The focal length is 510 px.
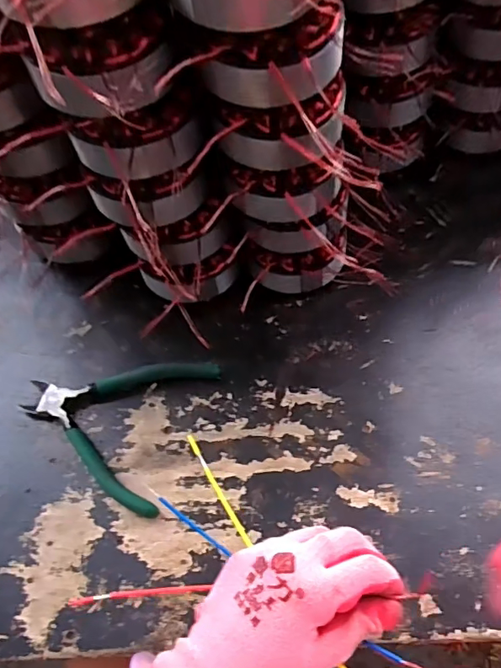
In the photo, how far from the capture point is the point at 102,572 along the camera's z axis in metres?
0.336

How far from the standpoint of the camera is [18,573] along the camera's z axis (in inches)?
13.45

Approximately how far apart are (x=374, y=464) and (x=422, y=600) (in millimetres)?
105

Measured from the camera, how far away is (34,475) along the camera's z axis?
38.7 cm

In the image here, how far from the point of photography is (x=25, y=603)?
328 mm

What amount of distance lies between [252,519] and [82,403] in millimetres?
167

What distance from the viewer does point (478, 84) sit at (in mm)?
488

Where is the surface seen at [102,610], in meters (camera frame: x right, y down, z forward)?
(-0.102, 0.189, 0.318)

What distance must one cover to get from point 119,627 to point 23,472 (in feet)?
0.469

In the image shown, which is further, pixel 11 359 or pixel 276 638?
pixel 11 359

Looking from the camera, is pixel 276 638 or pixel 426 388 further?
pixel 426 388

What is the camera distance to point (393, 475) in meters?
0.355

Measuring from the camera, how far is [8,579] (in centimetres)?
34.0

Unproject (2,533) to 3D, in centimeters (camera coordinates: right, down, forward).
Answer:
(-17.7, 14.8, 35.9)

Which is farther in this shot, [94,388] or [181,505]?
[94,388]

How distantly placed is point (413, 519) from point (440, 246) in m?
0.257

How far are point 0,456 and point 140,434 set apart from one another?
10.7 cm

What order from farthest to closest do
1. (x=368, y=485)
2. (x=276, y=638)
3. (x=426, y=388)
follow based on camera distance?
1. (x=426, y=388)
2. (x=368, y=485)
3. (x=276, y=638)

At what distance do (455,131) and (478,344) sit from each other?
0.690 ft

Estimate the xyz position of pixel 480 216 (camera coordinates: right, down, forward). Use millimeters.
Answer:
(215, -97, 497)

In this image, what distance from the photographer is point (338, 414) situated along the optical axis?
1.292ft

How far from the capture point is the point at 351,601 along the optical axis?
0.757ft

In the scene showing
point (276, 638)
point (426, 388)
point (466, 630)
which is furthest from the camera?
point (426, 388)
